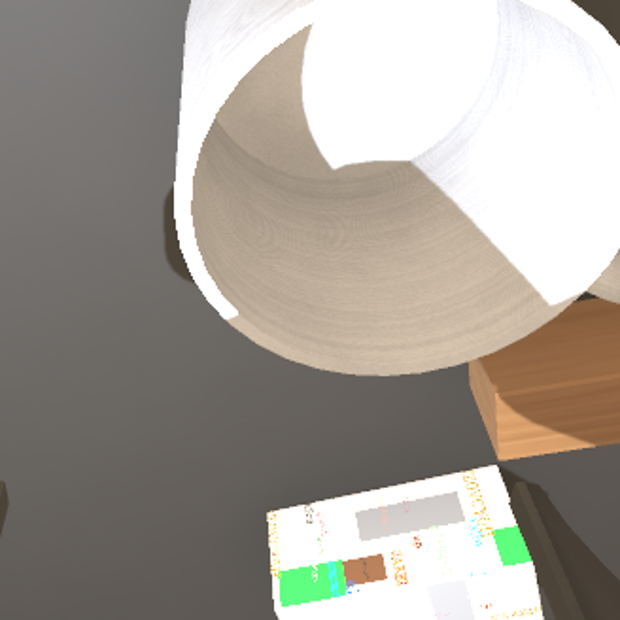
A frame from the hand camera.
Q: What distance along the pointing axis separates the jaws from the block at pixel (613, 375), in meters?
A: 0.087 meters.
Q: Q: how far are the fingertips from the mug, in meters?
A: 0.124 meters.
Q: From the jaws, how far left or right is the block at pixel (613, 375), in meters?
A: Right by 0.110 meters.
